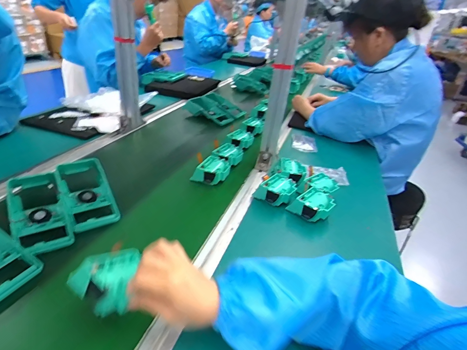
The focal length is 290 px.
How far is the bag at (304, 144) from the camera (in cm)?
91.9
